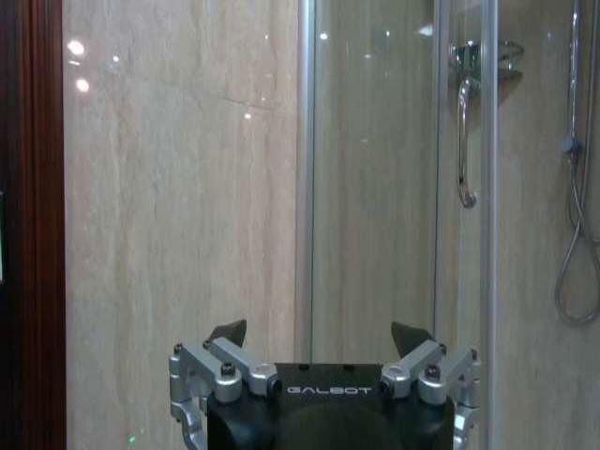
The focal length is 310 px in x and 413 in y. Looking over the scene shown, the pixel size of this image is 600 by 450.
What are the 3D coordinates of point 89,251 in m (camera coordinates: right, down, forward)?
(-0.408, 0.034, 0.577)

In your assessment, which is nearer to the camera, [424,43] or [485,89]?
[485,89]

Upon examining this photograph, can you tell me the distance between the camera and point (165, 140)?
0.65 meters

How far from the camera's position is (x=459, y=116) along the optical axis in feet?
1.59

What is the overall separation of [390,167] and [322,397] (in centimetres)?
54.5

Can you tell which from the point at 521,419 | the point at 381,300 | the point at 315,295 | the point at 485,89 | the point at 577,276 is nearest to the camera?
the point at 485,89

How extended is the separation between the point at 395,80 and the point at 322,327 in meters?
0.47

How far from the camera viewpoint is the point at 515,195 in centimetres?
116.5

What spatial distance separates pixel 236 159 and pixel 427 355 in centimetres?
66.2

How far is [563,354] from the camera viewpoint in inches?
40.65

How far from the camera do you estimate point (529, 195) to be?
1125mm

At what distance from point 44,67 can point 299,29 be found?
1.855 ft

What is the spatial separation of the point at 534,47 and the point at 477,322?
1.05 metres

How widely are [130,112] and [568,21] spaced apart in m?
1.38

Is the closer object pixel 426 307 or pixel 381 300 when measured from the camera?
pixel 426 307

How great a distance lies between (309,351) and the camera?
0.81m

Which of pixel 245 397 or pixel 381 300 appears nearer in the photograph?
pixel 245 397

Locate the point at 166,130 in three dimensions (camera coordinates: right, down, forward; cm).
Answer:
(-29.2, -15.5, 64.7)

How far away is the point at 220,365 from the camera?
0.434 feet

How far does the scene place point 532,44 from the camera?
1.13 m

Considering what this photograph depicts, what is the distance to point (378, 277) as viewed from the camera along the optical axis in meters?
0.64

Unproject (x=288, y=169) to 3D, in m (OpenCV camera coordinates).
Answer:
(-0.041, -0.118, 0.816)

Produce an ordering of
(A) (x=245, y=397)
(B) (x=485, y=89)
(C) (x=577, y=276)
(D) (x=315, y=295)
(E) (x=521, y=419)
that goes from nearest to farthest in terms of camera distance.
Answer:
1. (A) (x=245, y=397)
2. (B) (x=485, y=89)
3. (D) (x=315, y=295)
4. (C) (x=577, y=276)
5. (E) (x=521, y=419)
